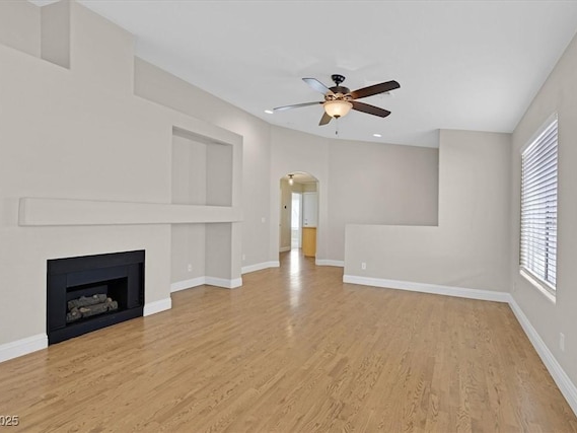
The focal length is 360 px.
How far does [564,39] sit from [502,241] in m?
3.58

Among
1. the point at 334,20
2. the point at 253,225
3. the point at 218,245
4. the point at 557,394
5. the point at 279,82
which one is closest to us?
the point at 557,394

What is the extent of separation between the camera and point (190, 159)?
19.8ft

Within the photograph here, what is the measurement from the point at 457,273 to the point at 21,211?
239 inches

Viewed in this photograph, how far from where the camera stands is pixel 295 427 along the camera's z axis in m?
2.22

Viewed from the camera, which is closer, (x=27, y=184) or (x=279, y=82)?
(x=27, y=184)

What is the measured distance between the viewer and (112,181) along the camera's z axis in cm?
398

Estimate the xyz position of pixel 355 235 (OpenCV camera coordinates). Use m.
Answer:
(1.29, 0.37, 6.90)

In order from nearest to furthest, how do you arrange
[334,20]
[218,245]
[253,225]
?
[334,20]
[218,245]
[253,225]

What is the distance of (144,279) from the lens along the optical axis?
4.44 meters

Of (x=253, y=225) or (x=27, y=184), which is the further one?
(x=253, y=225)

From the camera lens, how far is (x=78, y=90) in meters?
3.61

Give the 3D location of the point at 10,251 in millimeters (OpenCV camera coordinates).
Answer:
(-2416, 309, 3088)

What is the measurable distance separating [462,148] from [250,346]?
484cm

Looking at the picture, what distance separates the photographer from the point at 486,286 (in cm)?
587

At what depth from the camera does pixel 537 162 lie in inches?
161

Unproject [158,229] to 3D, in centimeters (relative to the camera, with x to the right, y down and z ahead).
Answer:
(-168, 17, 461)

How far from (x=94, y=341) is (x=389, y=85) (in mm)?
3975

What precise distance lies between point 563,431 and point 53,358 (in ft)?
12.8

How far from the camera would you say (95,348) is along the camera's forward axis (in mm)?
3381

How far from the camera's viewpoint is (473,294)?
19.5 feet

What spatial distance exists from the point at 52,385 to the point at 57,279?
118 cm

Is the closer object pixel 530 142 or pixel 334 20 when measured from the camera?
pixel 334 20
